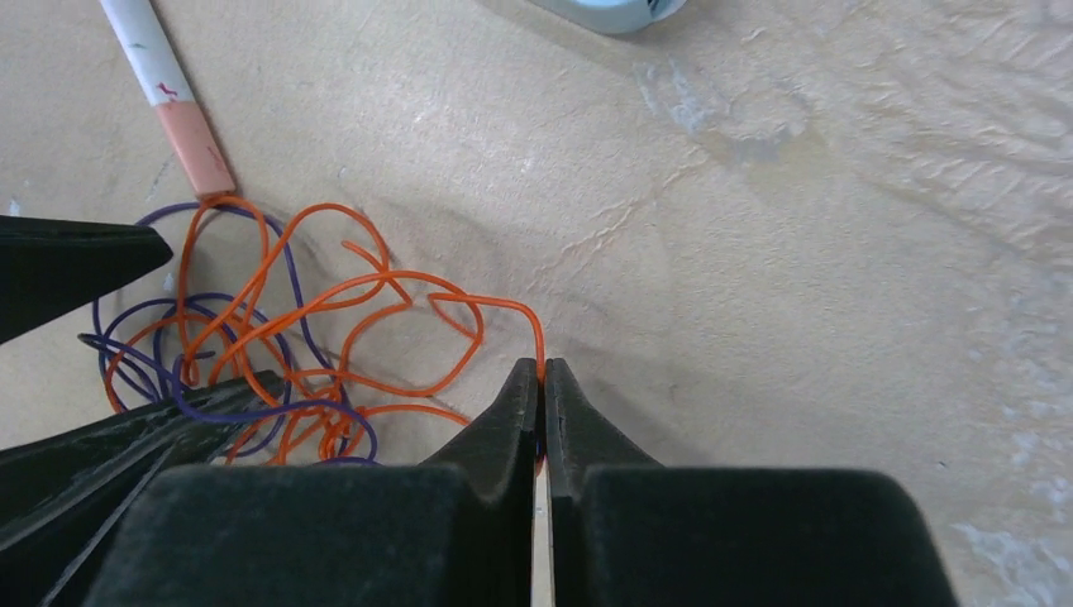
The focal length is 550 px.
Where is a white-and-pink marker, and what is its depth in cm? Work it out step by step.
Position in the image: (172, 98)
Endpoints: (151, 103), (189, 85)
Size in pixels = √((189 − 151)² + (103 − 85)²) = 42 px
Actual size ≈ 1.2 cm
Depth = focal length × actual size ÷ size in pixels = 550 × 1.2 ÷ 42 = 15.7 cm
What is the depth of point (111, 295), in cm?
20.1
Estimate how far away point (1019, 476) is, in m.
0.145
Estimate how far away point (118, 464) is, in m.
0.131
